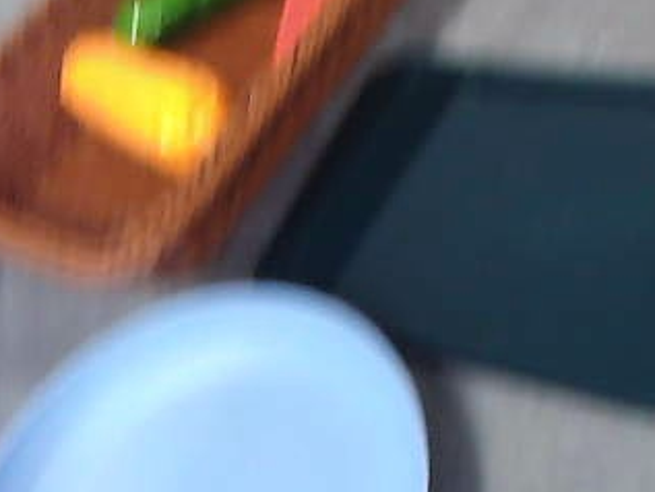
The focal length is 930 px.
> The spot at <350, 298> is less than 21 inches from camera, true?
yes
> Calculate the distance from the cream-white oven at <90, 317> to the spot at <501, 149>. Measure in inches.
I can't see the cream-white oven here.
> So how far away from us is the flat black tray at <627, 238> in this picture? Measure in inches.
roughly 14.5 inches
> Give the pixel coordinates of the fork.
The camera can't see the fork from here.
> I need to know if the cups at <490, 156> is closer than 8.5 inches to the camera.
No cups in view, so I can't say.
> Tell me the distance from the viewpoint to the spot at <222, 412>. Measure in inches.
roughly 16.2 inches
